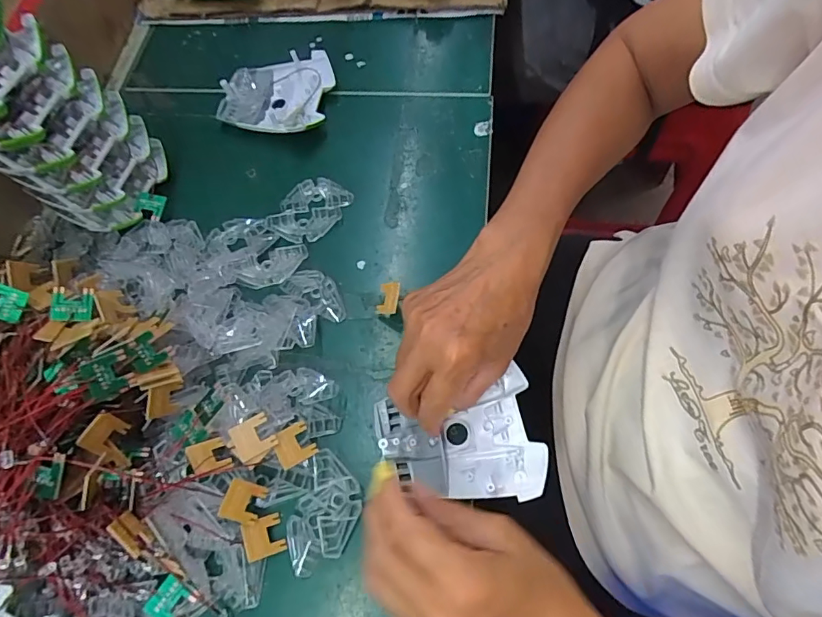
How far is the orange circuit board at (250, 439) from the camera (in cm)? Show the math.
Edges: (235, 455), (274, 434)
Actual span ≈ 3.0 cm
Span in pixels = √((274 − 235)² + (455 − 434)²) = 44 px
Focal length ≈ 480 px
Depth = focal length × actual span / span in pixels = 480 × 3.0 / 44 = 32.7 cm
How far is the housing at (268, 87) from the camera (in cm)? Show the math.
Edges: (219, 84), (335, 84)
Actual span ≈ 11.8 cm
Span in pixels = 335 − 219 = 116 px
Depth = focal length × actual span / span in pixels = 480 × 11.8 / 116 = 48.8 cm
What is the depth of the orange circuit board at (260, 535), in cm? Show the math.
Edges: (257, 517), (267, 558)
Actual span ≈ 2.8 cm
Span in pixels = √((267 − 257)² + (558 − 517)²) = 42 px
Depth = focal length × actual span / span in pixels = 480 × 2.8 / 42 = 32.0 cm
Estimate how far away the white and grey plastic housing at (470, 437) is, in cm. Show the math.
Edges: (378, 447), (548, 447)
Actual span ≈ 11.7 cm
Span in pixels = 548 − 378 = 170 px
Depth = focal length × actual span / span in pixels = 480 × 11.7 / 170 = 33.0 cm
